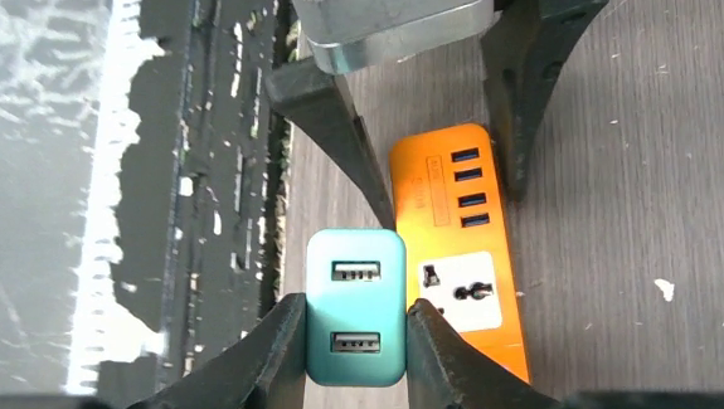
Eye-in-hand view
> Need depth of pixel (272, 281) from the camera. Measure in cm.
30.9
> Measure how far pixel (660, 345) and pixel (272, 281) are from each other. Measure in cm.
19.8
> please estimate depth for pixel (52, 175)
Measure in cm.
36.7
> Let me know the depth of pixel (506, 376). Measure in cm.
8.7
